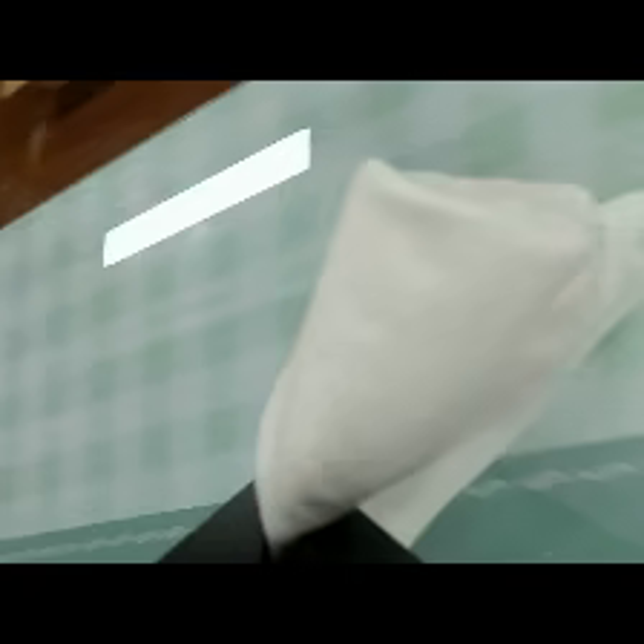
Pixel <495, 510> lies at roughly 16.2 inches from the camera.
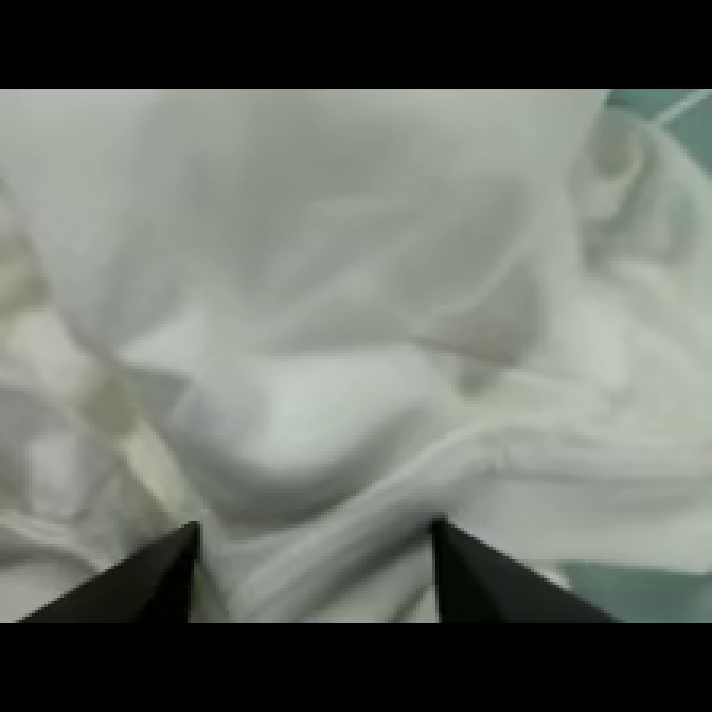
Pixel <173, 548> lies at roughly 6.9 inches from the camera.
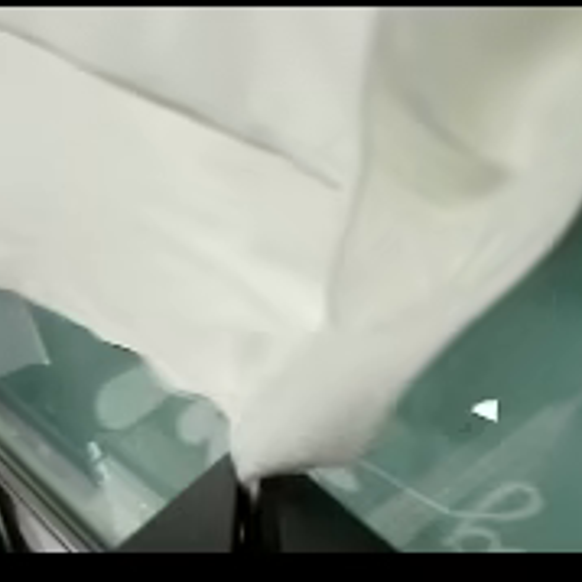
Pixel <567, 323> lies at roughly 6.6 inches from the camera.
